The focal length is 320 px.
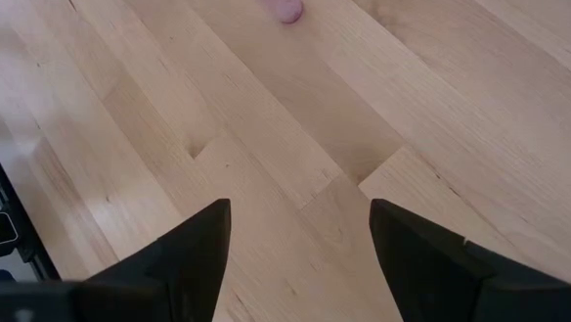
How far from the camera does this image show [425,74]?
0.218 meters

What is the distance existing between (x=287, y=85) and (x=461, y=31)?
0.125m

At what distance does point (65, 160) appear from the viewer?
354mm

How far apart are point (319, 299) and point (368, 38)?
0.200 m

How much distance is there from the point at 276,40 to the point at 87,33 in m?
0.233

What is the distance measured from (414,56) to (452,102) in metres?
0.041

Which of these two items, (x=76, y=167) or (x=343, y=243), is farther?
(x=76, y=167)

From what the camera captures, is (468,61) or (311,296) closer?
(468,61)

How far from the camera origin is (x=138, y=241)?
12.28 inches

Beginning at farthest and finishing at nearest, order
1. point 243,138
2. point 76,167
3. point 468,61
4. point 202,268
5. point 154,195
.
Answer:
point 76,167, point 154,195, point 243,138, point 468,61, point 202,268

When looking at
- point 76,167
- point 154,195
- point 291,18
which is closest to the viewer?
point 291,18

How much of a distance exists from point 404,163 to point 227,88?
0.518 ft

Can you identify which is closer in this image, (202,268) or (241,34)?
(202,268)

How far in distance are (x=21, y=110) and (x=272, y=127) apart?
351mm

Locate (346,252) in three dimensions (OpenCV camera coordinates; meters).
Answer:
(0.045, 0.067, 0.237)

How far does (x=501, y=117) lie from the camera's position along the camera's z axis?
20.3 cm

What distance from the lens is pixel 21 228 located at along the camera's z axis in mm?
371

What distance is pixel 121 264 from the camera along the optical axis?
6.1 centimetres

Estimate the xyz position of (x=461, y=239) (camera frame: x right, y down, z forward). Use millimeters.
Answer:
(42, 18, 76)

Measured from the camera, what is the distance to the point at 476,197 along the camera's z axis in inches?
8.19

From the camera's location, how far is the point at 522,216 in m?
0.200

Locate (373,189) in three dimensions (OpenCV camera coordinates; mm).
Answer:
(64, 20, 231)

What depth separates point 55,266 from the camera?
0.359 metres
